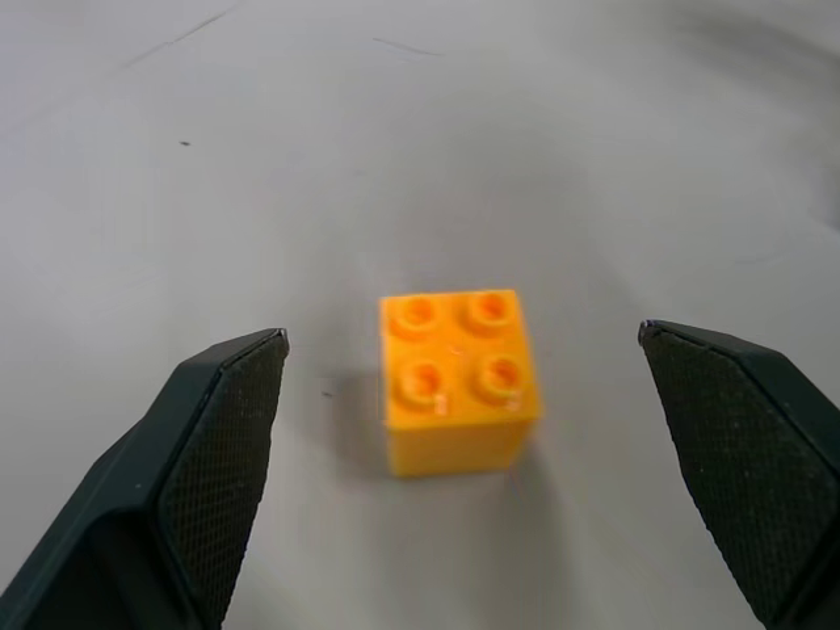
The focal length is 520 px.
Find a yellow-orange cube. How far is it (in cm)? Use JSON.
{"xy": [462, 407], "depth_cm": 10.7}
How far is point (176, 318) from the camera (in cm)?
15.2
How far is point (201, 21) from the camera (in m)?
0.24
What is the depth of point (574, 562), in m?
0.12
